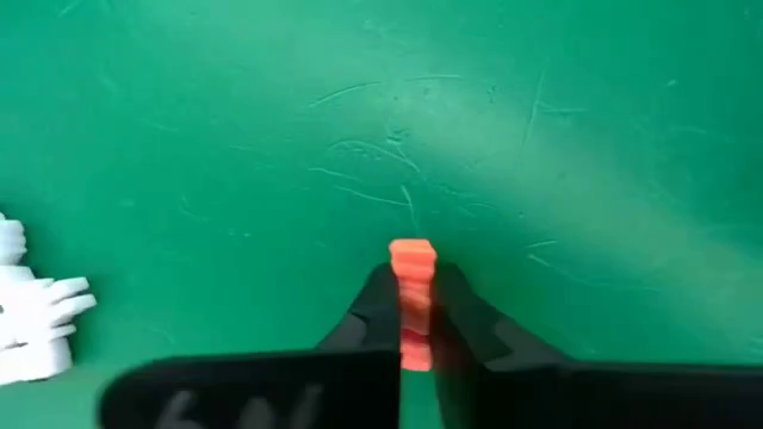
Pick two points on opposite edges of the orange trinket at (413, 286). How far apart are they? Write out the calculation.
Real size ≈ 3.3 cm
Opposite edges: (413, 240), (413, 370)
Apparent size = 370 - 240 = 130 px
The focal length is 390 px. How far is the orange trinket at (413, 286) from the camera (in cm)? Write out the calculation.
Distance = focal length · real size / apparent size = 390 · 3.3 / 130 = 9.9 cm
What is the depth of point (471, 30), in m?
0.100
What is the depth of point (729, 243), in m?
0.093
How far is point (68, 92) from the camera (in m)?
0.111
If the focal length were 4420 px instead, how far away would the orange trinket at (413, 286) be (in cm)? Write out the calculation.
Distance = focal length · real size / apparent size = 4420 · 3.3 / 130 = 112.2 cm
